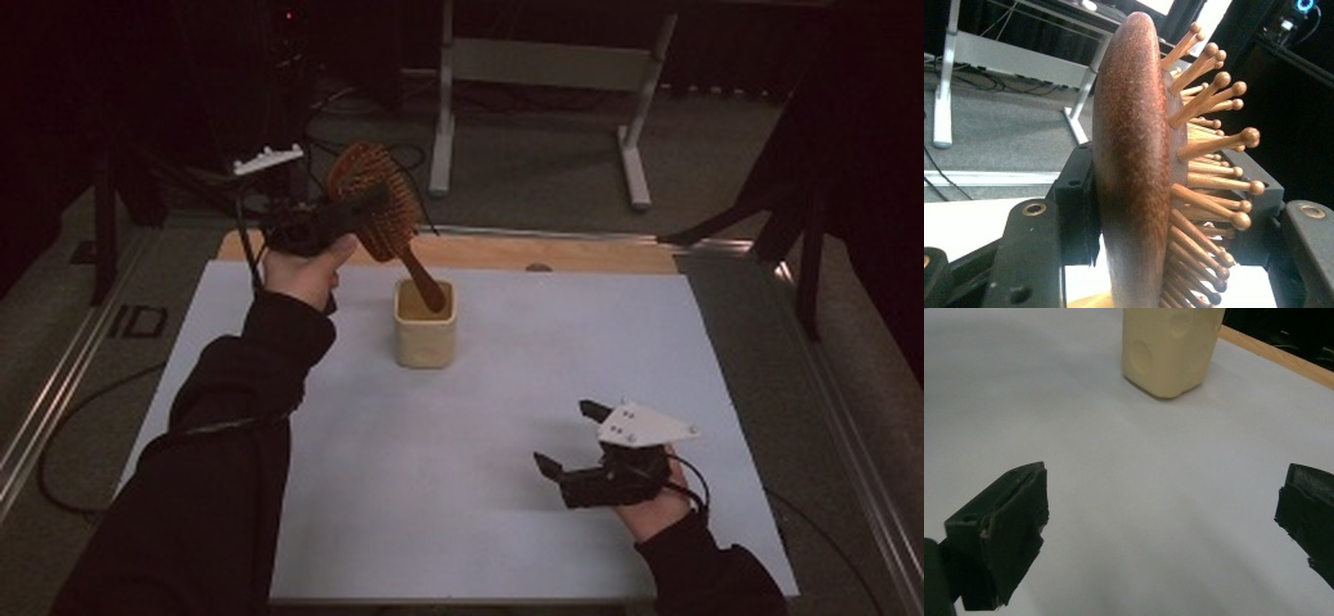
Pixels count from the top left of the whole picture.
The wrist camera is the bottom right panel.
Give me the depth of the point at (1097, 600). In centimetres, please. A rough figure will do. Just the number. 17
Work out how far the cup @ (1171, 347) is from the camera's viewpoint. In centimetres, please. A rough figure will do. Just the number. 26
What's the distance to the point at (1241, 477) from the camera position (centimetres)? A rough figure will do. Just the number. 24
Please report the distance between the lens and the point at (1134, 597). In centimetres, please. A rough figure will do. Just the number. 17
